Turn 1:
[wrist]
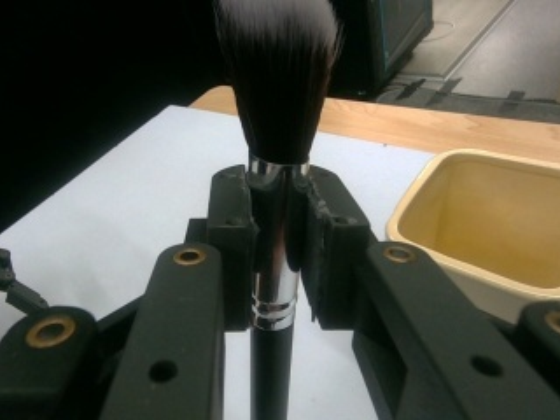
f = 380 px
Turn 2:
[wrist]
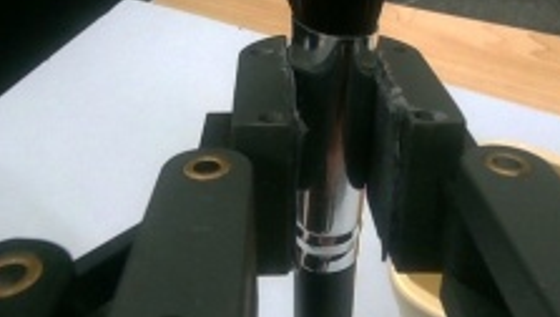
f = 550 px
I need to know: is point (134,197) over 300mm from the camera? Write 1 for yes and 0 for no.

1

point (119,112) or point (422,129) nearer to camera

Point (422,129)

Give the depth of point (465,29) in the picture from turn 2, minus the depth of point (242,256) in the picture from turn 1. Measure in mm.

384mm

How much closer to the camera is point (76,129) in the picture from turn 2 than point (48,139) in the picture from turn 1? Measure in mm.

475mm

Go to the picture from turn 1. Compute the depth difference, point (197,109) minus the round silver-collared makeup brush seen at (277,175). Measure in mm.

549mm

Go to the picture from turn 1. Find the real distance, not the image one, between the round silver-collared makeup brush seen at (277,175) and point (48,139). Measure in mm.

1098mm

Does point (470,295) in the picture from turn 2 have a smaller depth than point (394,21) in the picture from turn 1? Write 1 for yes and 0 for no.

1

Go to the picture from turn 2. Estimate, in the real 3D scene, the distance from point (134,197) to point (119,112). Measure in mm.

106mm

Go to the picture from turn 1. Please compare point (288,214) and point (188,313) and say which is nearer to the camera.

Point (188,313)

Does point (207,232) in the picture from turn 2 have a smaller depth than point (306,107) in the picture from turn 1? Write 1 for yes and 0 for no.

1

